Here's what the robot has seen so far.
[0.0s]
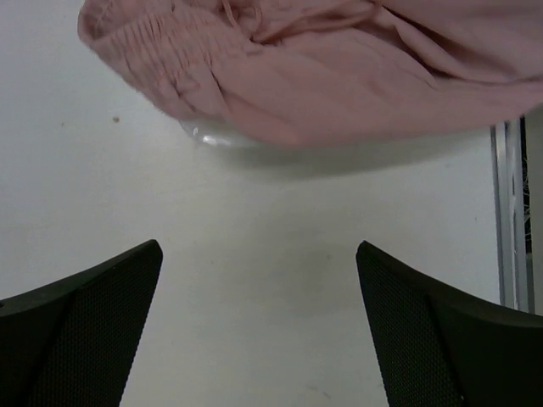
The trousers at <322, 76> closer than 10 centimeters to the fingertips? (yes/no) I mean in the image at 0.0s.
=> No
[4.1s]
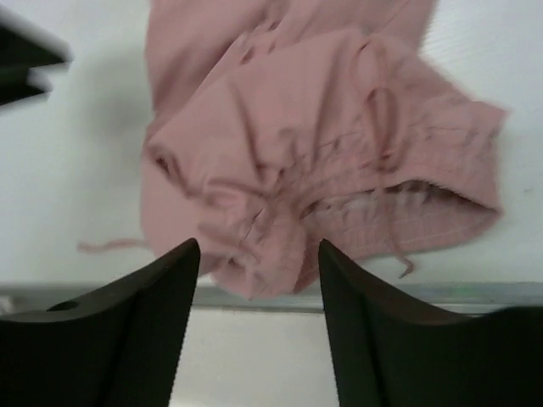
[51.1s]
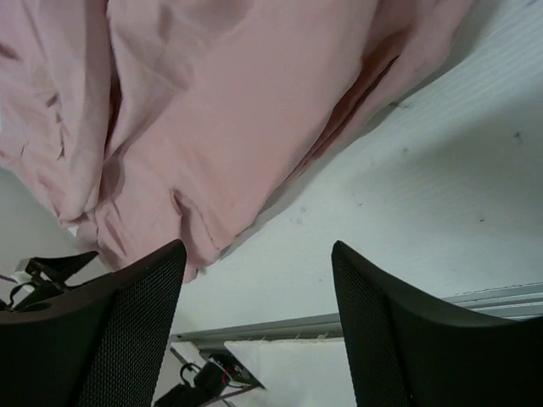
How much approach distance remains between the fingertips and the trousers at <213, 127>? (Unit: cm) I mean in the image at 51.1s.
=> Around 11.8 centimeters
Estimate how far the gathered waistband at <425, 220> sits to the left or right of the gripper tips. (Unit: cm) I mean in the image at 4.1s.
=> Right by 14.8 centimeters
